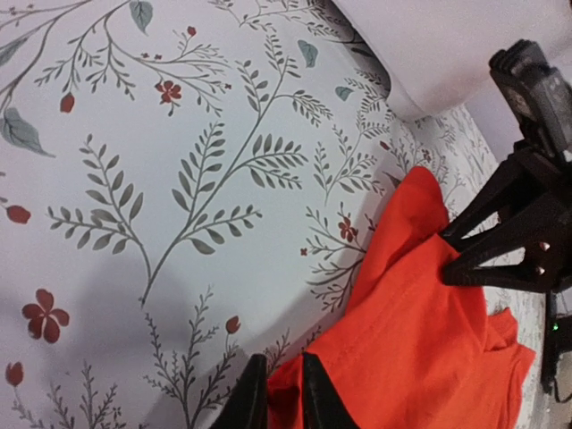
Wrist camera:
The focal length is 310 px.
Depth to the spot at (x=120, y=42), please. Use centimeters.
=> Depth: 12.1cm.
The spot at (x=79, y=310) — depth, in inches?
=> Depth: 3.2in.
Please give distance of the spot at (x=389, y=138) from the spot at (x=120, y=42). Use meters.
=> Roughly 0.189m.
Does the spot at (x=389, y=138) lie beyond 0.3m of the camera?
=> No.
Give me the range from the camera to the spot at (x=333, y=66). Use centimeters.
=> It's 21.1cm away.
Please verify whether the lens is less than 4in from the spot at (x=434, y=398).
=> No.
